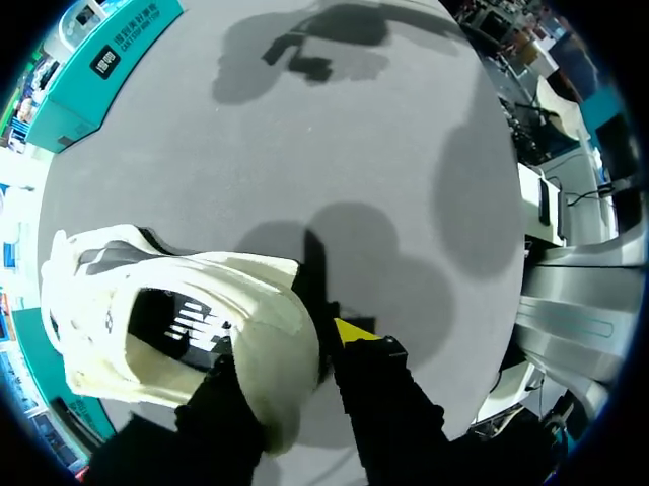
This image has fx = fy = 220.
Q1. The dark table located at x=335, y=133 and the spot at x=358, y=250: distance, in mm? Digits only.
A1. 101

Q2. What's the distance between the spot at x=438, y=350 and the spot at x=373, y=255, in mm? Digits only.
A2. 113

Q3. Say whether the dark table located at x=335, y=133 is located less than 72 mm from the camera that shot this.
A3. no

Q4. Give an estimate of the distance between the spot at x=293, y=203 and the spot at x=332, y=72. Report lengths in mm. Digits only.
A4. 150

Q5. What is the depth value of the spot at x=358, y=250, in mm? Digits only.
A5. 162

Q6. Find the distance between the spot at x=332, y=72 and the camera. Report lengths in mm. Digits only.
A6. 171

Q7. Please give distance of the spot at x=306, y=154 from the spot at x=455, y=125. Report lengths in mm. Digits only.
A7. 164

